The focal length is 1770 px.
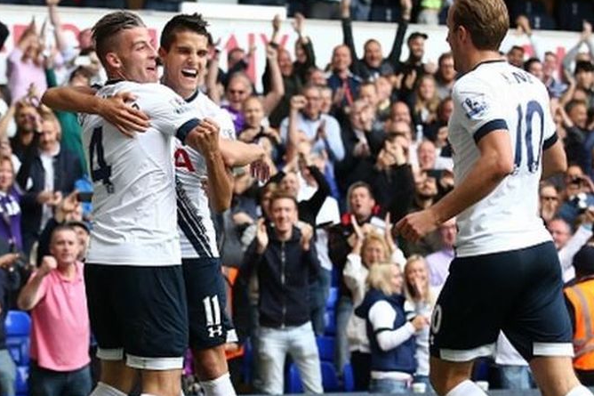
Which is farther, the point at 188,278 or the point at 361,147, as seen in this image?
the point at 361,147

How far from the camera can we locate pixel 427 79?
1840 centimetres

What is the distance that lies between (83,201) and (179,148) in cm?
615

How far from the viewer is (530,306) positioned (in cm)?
796

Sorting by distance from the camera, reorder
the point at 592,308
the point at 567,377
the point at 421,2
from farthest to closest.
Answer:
the point at 421,2 > the point at 592,308 > the point at 567,377

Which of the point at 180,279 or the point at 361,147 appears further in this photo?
the point at 361,147

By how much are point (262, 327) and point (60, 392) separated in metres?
1.79

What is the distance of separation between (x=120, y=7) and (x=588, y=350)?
332 inches

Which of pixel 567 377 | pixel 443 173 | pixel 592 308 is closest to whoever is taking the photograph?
pixel 567 377

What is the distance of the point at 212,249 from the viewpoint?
8787 mm

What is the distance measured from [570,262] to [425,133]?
3338 mm

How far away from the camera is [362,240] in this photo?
14.6 meters

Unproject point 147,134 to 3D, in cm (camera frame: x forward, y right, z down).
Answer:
(796, -67, -28)

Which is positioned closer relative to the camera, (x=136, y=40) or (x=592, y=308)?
(x=136, y=40)

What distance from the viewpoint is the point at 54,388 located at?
12864mm

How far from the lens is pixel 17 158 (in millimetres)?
14958

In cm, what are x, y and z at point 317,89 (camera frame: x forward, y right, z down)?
(1680, 20, -103)

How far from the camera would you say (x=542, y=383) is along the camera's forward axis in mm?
8051

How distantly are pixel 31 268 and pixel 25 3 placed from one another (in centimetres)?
619

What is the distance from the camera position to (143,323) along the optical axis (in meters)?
7.94

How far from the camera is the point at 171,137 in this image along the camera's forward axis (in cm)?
808

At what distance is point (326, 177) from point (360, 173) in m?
0.37

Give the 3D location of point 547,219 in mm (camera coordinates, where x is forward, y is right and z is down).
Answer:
(15605, 2206, 188)
